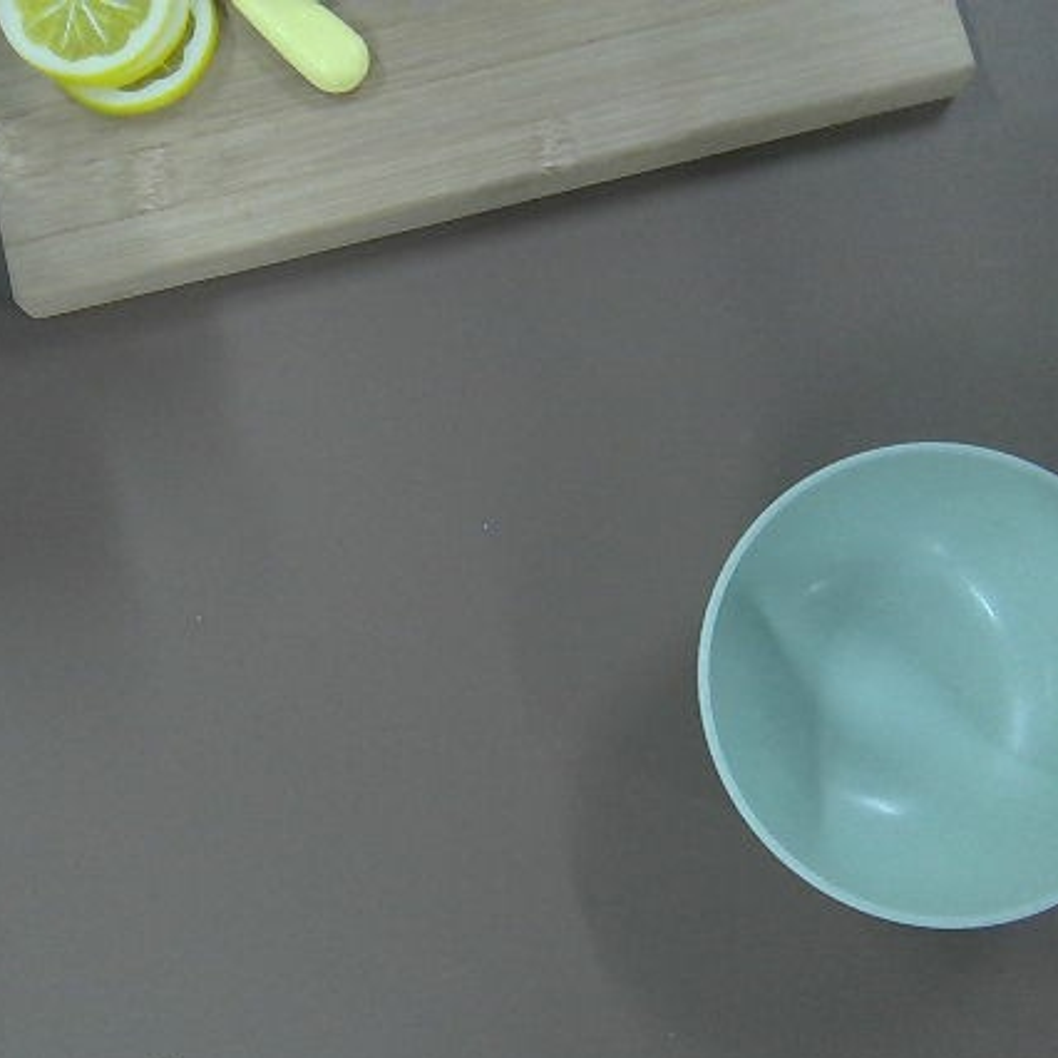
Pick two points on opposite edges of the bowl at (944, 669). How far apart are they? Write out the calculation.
Real size ≈ 13.7 cm
Opposite edges: (941, 443), (941, 927)
Apparent size = 927 - 443 = 484 px
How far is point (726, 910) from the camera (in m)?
0.373
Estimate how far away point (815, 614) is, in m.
0.380
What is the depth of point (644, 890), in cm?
37.4
